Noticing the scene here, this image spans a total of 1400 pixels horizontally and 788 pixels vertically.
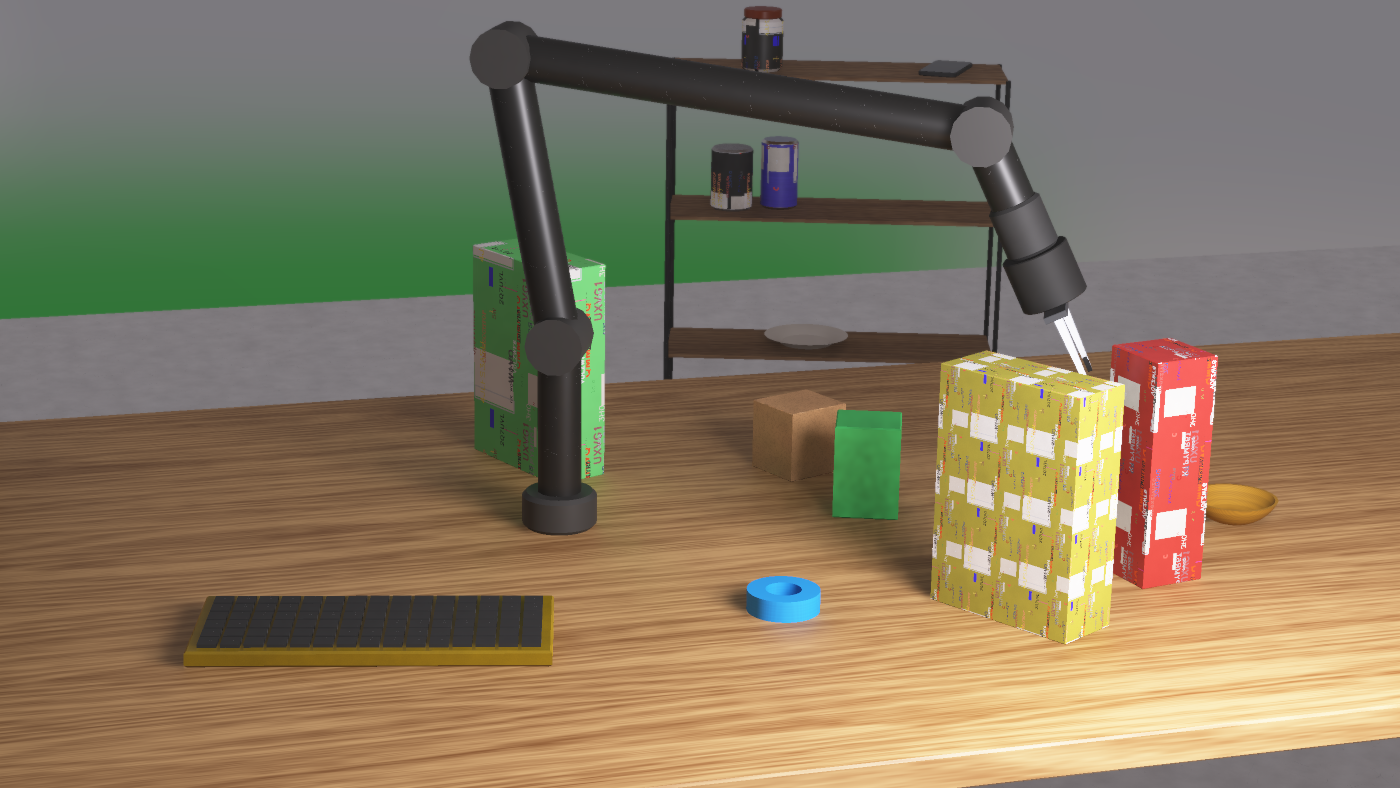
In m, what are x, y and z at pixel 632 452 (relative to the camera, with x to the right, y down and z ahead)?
(-0.071, 0.062, 2.584)

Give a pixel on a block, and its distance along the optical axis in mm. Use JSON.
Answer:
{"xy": [867, 464], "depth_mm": 2373}

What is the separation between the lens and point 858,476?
237.7 centimetres

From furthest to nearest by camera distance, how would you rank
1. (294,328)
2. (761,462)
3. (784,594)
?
(294,328) > (761,462) > (784,594)

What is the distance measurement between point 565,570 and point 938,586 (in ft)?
1.118

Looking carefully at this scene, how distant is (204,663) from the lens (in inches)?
78.87

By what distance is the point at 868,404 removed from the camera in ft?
9.089

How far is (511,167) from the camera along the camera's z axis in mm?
2250

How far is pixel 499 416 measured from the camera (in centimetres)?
253.5

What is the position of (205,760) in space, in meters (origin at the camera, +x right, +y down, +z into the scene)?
(-0.370, 0.274, 1.834)

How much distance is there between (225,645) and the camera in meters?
2.010

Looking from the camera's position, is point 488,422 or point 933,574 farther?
point 488,422

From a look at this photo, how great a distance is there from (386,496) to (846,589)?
50.4 cm

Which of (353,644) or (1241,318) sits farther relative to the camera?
(1241,318)

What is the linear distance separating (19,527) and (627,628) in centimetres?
63.0

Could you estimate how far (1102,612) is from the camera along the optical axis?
2.114m

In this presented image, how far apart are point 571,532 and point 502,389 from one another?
0.827ft

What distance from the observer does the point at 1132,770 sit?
3.909 metres
